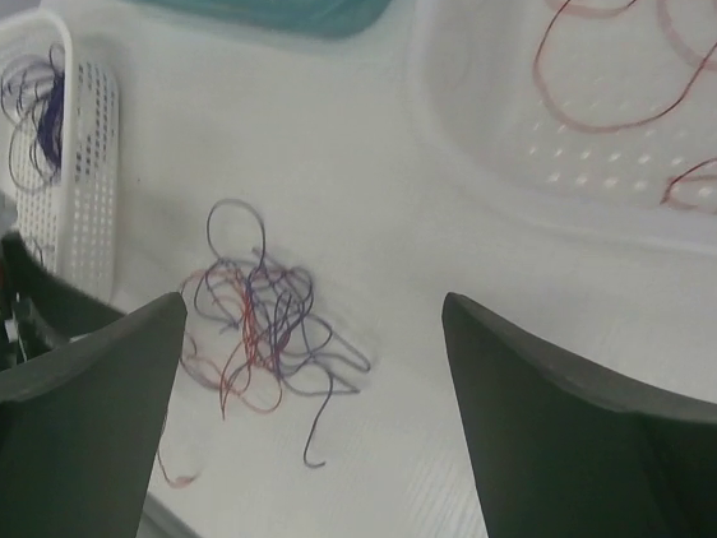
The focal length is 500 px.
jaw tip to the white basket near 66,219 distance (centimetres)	38.0
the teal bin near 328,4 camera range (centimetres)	36.8
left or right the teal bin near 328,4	right
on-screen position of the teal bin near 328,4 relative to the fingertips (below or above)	above
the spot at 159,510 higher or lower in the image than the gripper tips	lower
